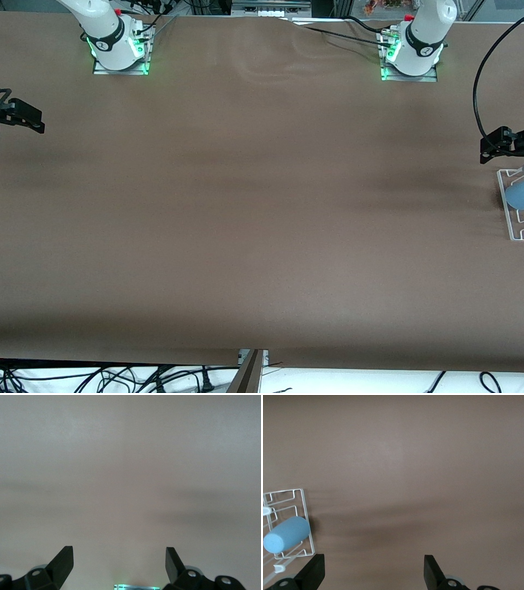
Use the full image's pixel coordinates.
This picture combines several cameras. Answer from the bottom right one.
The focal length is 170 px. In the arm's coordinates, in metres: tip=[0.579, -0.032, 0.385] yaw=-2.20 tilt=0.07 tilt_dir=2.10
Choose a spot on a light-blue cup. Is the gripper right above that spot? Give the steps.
Light-blue cup: pixel (286, 535)
Where the gripper would land: (386, 495)
Gap right in the picture ≈ -0.262 m
Gap up in the picture ≈ -0.082 m
Picture right, in the arm's axes = (cos(yaw), sin(yaw)) = (cos(-2.20), sin(-2.20)) = (-0.589, -0.808)
Picture up, in the arm's axes = (-sin(yaw), cos(yaw)) = (0.808, -0.589)
Move = gap right × picture right + gap up × picture up = -0.262 × (-0.589, -0.808) + (-0.082) × (0.808, -0.589) = (0.088, 0.260) m
Target = tip + move = (0.579, -0.032) + (0.088, 0.260) = (0.667, 0.228) m
Length of the move = √(0.088² + 0.260²) = 0.274 m
Lined up (within 0.02 m)? 0.274 ≥ 0.02, so no
